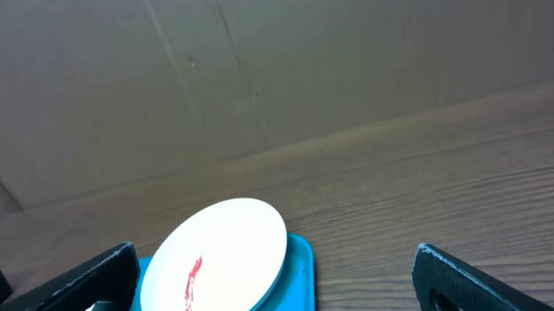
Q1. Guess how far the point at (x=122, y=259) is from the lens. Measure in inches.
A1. 3.4

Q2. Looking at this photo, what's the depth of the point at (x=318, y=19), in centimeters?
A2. 54.0

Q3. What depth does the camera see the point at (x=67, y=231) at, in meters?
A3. 0.629

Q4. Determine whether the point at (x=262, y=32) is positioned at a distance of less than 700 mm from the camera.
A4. Yep

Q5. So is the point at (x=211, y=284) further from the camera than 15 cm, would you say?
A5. Yep

